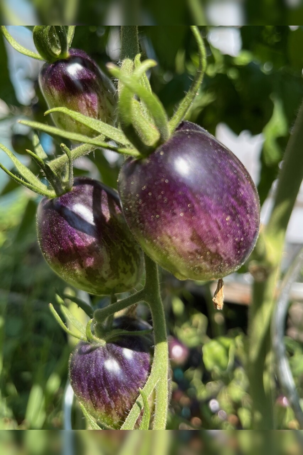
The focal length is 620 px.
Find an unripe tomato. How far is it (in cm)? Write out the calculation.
Pixel: (192, 205)
Edge pixels: (156, 149), (231, 271)
Span in the image = √((231 - 156)² + (271 - 149)²) = 143 px
Physical span ≈ 3.7 cm
Distance = focal length × physical span / span in the image = 620 × 3.7 / 143 = 16.0 cm
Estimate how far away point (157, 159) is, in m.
0.158
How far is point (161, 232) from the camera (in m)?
0.160
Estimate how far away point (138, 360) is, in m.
0.196
